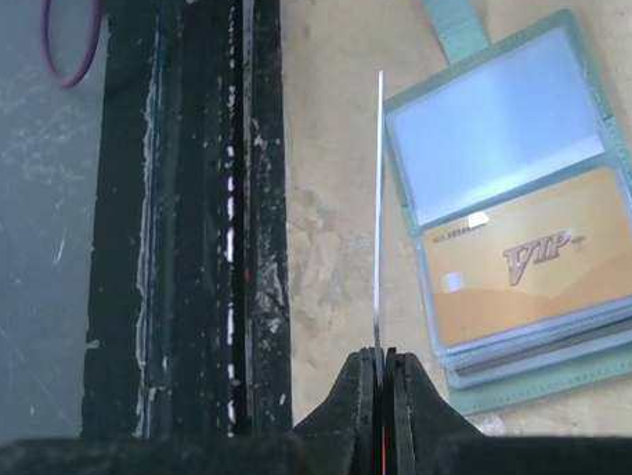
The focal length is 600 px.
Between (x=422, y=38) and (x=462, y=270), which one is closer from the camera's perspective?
(x=462, y=270)

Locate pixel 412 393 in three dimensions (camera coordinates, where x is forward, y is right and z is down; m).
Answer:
(0.106, 0.017, 0.028)

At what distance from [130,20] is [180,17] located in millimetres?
44

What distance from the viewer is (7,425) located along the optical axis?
0.41m

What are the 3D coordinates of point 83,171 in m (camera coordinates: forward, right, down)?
(0.428, -0.155, -0.045)

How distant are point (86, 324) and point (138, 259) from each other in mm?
56

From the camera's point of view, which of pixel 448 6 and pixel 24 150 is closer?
pixel 448 6

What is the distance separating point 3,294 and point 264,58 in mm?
250

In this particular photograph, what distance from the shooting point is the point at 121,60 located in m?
0.43

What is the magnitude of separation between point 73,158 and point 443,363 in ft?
1.01

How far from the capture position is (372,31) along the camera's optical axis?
32.7cm

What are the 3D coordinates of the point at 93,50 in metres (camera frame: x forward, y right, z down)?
(0.436, -0.152, -0.129)

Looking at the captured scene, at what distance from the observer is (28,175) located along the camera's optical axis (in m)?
0.46

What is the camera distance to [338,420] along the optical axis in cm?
9.5

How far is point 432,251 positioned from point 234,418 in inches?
5.59

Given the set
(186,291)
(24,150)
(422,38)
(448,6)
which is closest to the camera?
(448,6)

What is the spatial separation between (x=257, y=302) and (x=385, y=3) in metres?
0.18

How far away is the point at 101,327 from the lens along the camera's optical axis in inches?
15.19

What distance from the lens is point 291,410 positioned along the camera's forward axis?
308mm

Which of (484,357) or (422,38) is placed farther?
(422,38)

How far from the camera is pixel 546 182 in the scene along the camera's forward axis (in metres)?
0.24

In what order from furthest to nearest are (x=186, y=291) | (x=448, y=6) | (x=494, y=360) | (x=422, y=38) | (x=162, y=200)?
1. (x=162, y=200)
2. (x=186, y=291)
3. (x=422, y=38)
4. (x=448, y=6)
5. (x=494, y=360)

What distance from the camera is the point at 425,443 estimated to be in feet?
0.27
